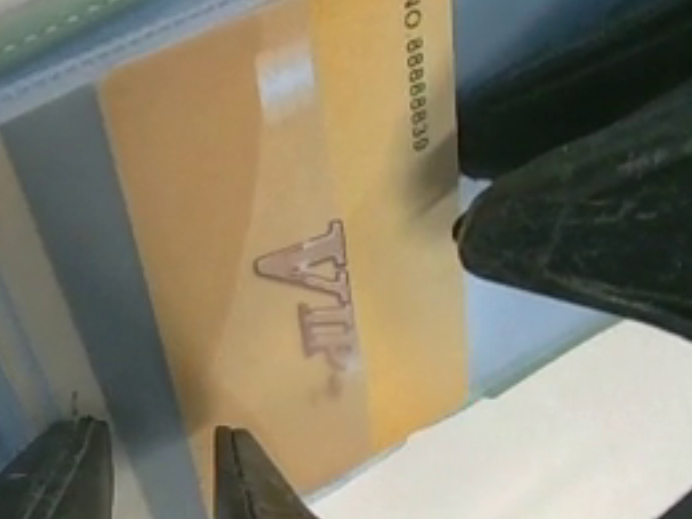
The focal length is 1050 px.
Operator: Can you estimate how far the surface at <685, 121> is from the surface at <576, 240>? Tell me briefly.
Robot: They're about 2.0 centimeters apart.
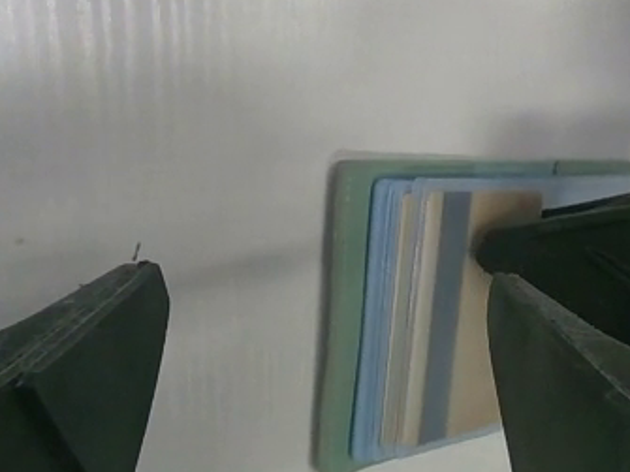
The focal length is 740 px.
Operator: Can you estimate how far the surface at <42, 471> is from the surface at <74, 47>? Tell me briefly.
Robot: They're about 11.5 centimeters apart.
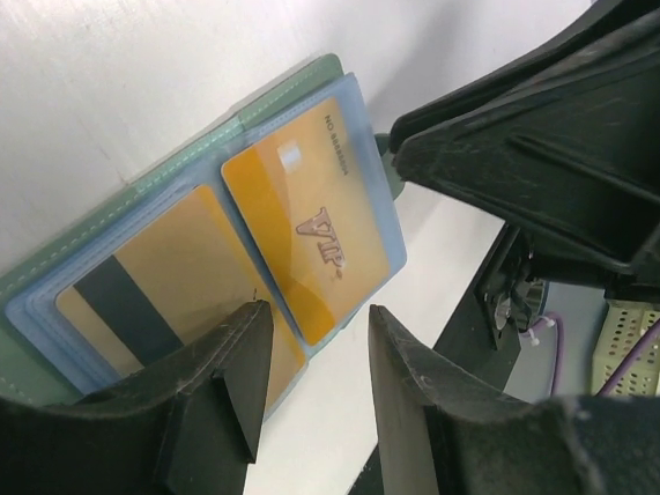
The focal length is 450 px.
Operator: Can you estimate how far the surface at <583, 390> is from the surface at <79, 301>? Tell me briefly.
Robot: They're about 73.7 centimeters apart.
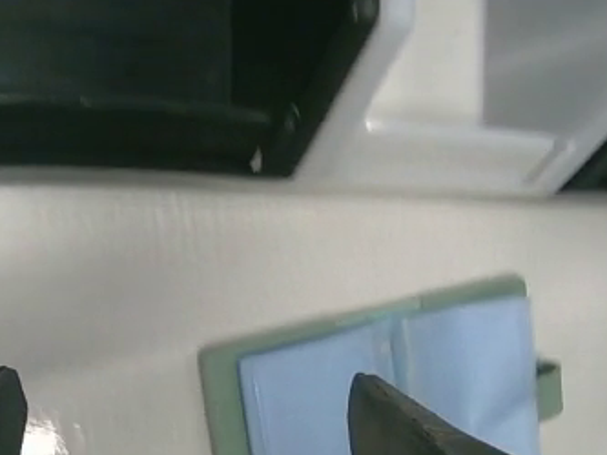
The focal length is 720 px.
Operator: Can you estimate how far the surface at <502, 93> is from the surface at <124, 306>? Tell me briefly.
Robot: They're about 18.0 centimeters apart.
